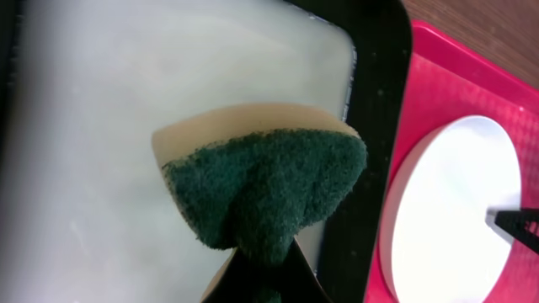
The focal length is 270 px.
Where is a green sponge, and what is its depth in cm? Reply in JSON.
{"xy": [263, 183], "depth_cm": 7.3}
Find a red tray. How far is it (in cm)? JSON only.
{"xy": [459, 87], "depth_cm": 24.3}
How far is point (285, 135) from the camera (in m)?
0.075
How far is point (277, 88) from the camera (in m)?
0.162
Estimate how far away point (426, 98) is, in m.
0.225
